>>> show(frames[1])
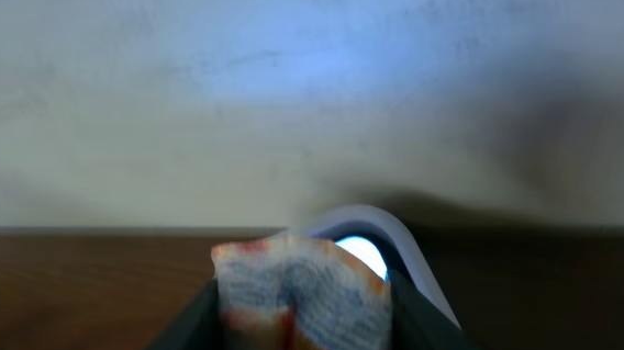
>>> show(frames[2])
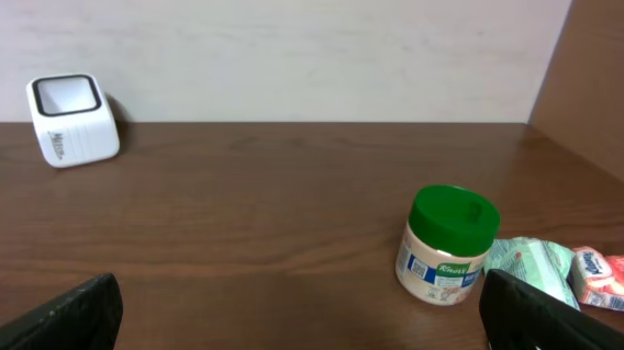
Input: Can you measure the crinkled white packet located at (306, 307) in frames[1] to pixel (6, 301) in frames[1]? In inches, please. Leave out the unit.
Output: 13.4
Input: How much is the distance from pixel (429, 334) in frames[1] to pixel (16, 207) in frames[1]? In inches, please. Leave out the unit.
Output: 13.5
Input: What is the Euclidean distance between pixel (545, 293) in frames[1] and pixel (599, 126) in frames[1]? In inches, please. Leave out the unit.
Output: 3.8
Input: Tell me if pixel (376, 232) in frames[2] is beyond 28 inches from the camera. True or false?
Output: False
